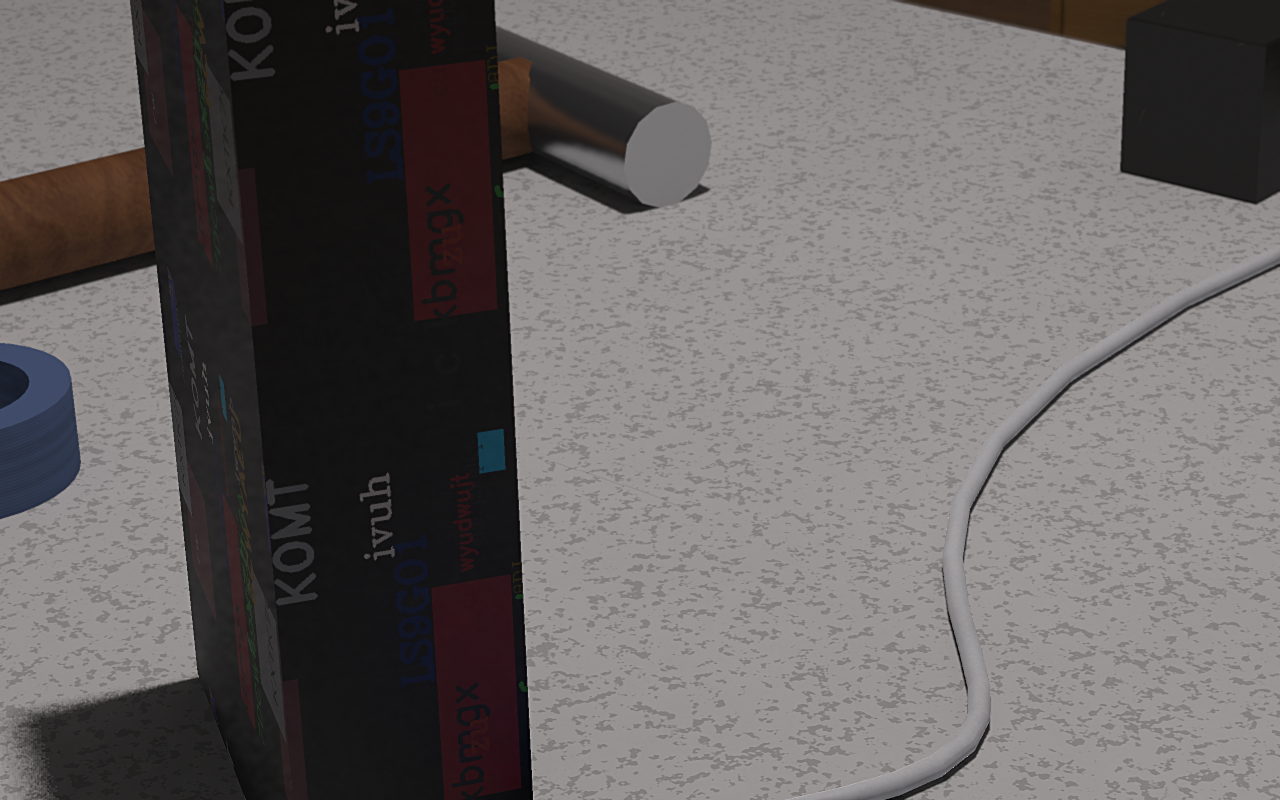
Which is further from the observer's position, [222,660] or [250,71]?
[222,660]

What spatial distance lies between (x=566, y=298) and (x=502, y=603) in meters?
0.257

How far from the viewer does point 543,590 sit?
0.554 m

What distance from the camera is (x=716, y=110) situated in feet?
2.636

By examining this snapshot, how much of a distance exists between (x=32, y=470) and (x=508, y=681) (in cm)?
18.4

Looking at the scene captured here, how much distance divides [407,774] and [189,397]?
7.9 cm

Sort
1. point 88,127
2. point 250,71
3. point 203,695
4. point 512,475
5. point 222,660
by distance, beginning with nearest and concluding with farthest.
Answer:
1. point 250,71
2. point 512,475
3. point 222,660
4. point 203,695
5. point 88,127

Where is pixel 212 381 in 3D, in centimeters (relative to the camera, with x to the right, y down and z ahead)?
(-6.5, -0.3, 45.0)

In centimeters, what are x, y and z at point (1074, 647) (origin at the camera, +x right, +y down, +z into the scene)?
(7.8, 4.4, 52.9)

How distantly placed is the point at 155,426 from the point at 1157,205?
257 millimetres

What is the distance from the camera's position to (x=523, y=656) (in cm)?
43.7

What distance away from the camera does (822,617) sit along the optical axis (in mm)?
542

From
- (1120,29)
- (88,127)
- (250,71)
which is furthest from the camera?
(1120,29)

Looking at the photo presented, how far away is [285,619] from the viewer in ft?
1.387

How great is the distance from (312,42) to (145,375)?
0.271 metres

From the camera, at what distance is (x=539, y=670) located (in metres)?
0.527

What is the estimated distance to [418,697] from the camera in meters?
0.434

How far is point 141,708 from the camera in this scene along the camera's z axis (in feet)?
1.701

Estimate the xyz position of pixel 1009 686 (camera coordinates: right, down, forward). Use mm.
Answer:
(65, 50, 518)

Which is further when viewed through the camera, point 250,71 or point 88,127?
point 88,127

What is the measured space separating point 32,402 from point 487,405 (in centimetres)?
20.0

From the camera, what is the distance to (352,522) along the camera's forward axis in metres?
0.420
